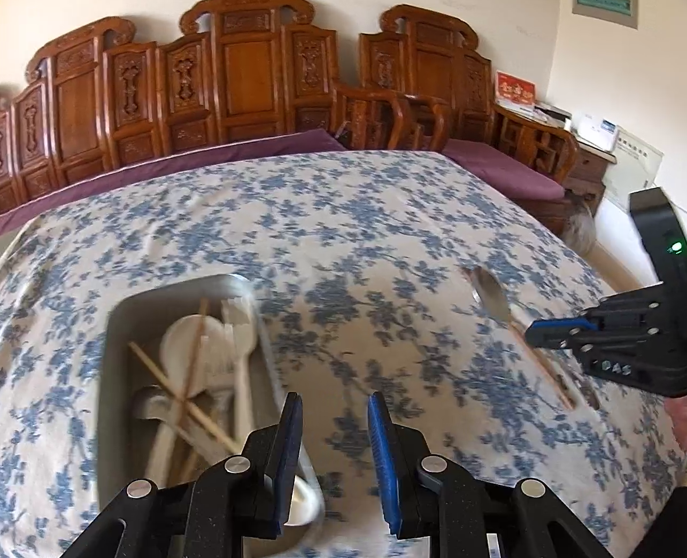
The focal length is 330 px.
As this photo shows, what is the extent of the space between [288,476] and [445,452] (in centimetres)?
16.8

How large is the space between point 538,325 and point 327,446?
18.8cm

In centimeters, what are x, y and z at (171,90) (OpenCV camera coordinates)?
(-63.6, -74.6, 98.0)

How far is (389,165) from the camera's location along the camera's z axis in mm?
652

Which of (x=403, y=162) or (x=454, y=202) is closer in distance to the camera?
(x=454, y=202)

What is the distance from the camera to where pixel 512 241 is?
1.476ft

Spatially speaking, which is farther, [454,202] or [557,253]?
[454,202]

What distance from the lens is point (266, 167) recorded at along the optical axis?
60.3cm

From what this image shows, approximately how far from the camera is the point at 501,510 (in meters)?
0.058

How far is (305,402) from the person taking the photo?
0.231 metres

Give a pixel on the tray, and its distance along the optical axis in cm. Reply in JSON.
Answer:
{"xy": [118, 331], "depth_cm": 21.7}

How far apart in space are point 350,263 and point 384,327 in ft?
0.324

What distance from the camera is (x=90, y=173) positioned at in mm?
978

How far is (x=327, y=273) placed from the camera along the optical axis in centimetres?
35.2

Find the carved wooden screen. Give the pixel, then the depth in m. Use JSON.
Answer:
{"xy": [241, 74], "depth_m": 1.050}

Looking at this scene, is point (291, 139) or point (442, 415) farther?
point (291, 139)

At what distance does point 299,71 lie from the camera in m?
1.115

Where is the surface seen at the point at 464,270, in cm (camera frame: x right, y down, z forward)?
(14.5, -1.3, 37.9)

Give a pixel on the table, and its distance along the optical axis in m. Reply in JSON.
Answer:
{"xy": [390, 213], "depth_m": 0.476}

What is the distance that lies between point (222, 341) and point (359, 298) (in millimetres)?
142
